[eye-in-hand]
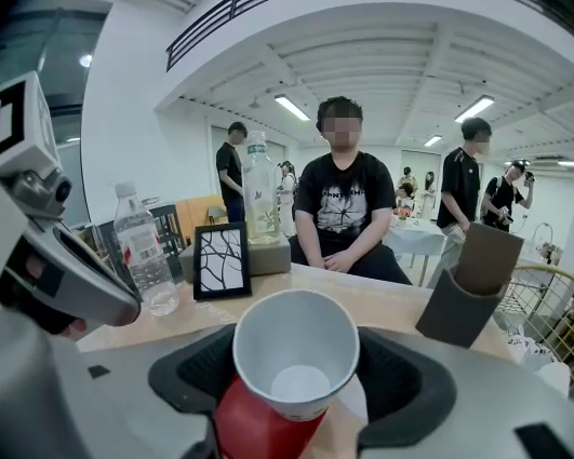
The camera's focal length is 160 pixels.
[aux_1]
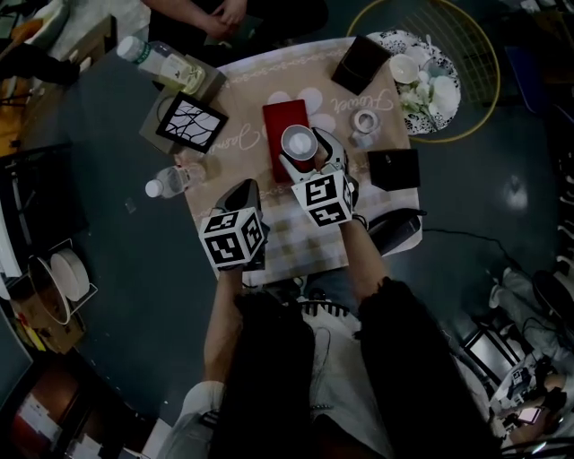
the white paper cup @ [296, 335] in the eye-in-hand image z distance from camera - 114 millimeters
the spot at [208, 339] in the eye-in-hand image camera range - 74 millimeters
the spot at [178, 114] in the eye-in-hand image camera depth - 2330 millimeters
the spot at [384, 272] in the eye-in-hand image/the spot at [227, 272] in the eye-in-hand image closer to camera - the spot at [227, 272] in the eye-in-hand image
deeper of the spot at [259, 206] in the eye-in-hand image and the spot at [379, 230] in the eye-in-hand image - the spot at [379, 230] in the eye-in-hand image
